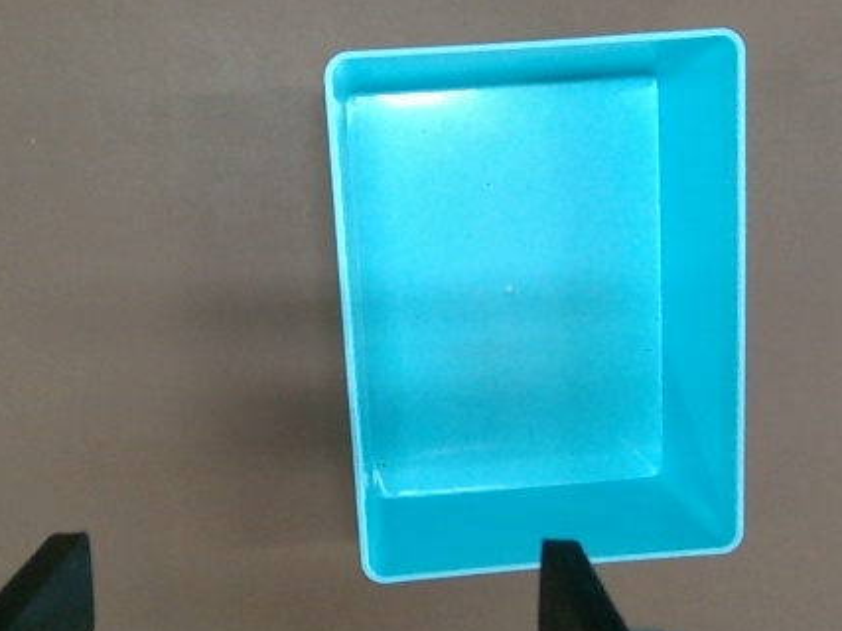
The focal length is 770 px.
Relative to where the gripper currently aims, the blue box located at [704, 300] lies 23 centimeters to the right and 1 centimeter up.
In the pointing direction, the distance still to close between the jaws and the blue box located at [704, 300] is 33 centimeters.
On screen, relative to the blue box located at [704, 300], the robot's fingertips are lower.
